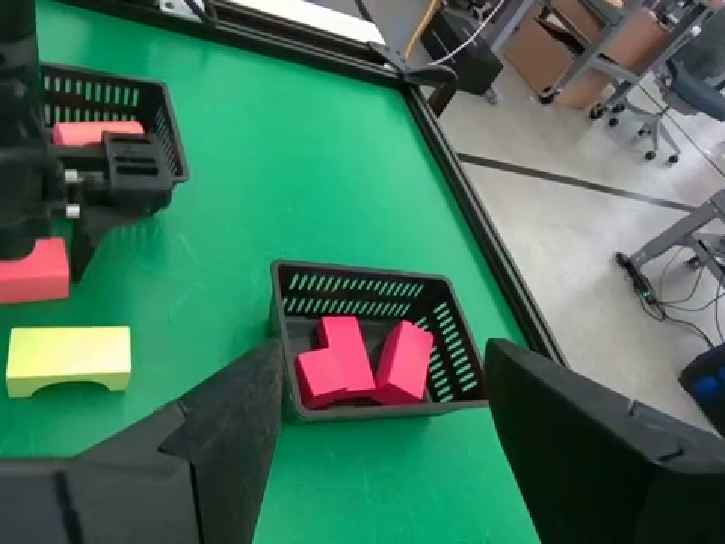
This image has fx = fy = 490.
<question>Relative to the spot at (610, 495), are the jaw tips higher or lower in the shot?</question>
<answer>higher</answer>
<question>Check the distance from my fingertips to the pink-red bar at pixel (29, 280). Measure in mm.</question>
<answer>252</answer>
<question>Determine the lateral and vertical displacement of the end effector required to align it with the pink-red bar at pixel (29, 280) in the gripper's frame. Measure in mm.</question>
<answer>187 to the left, 44 down</answer>
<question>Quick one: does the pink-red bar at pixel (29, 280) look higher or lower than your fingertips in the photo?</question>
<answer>higher</answer>
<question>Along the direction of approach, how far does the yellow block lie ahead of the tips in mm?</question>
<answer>131</answer>
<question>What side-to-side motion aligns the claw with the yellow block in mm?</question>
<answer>148 to the left</answer>
